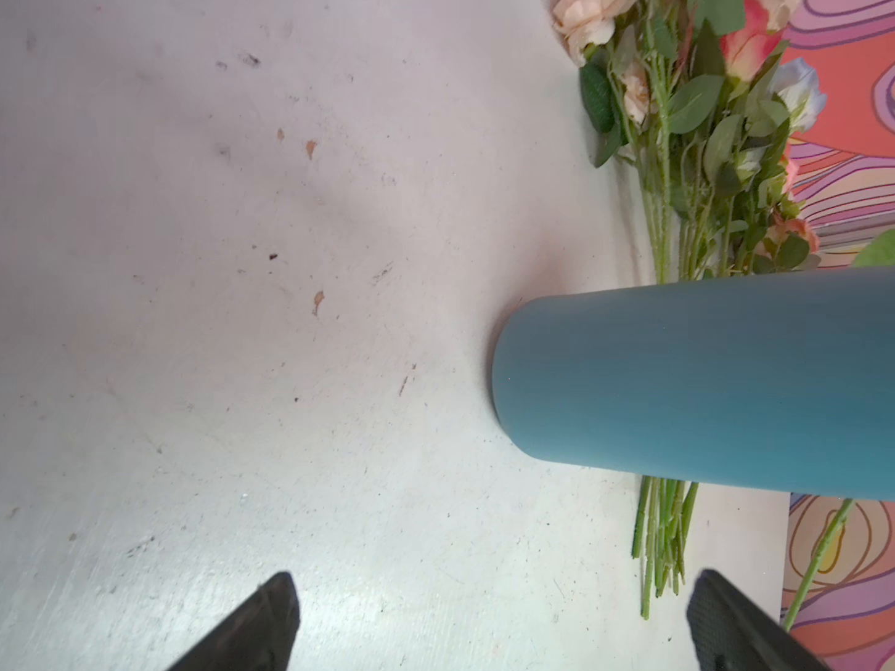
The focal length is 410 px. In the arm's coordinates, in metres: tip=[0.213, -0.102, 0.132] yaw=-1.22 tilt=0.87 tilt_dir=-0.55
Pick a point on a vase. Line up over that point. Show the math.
Vase: at (796, 382)
Going straight down, the gripper lands at: (309, 488)
Gap right in the picture ≈ 0.103 m
Gap up in the picture ≈ 0.044 m
Picture right, in the arm's axes = (cos(yaw), sin(yaw)) = (cos(-1.22), sin(-1.22)) = (0.344, -0.939)
Picture up, in the arm's axes = (-sin(yaw), cos(yaw)) = (0.939, 0.344)
Move = gap right × picture right + gap up × picture up = 0.103 × (0.344, -0.939) + 0.044 × (0.939, 0.344) = (0.077, -0.082) m
New position = tip + move = (0.213, -0.102) + (0.077, -0.082) = (0.290, -0.184) m
Length of the move = √(0.077² + (-0.082)²) = 0.112 m
Lined up before moving (within 0.02 m)? 0.112 ≥ 0.02, so no
